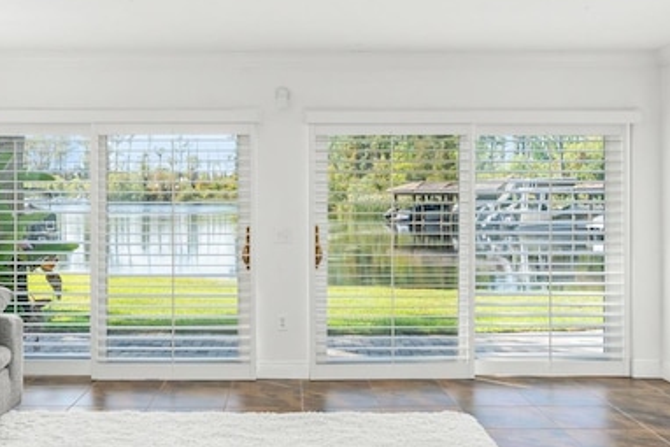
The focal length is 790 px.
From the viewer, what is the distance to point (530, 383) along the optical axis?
19.4 feet

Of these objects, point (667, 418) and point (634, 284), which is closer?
point (667, 418)

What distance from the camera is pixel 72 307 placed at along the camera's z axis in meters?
5.89

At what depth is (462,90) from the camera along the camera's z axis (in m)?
5.98

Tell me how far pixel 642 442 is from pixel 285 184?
9.58 ft

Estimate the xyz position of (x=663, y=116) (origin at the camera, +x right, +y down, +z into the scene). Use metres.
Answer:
(2.46, -0.81, 6.05)

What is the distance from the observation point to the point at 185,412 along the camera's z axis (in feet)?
16.1

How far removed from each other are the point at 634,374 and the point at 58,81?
4.88 m

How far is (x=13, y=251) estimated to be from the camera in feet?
19.2

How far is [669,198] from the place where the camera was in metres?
5.99

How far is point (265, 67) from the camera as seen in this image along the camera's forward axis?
587 centimetres

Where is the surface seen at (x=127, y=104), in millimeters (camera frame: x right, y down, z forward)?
(-1564, -897, 5816)

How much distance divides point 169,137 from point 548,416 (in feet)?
10.7

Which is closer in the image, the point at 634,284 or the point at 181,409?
the point at 181,409

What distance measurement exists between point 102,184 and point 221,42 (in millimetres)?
1422

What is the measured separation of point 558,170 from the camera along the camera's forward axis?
6.08 metres

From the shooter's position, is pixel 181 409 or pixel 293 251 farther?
pixel 293 251

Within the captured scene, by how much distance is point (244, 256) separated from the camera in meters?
5.89

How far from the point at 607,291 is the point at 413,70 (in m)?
2.24

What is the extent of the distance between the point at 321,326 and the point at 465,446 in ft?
6.28

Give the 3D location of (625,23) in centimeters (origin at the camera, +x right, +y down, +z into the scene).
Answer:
(182, -126, 504)
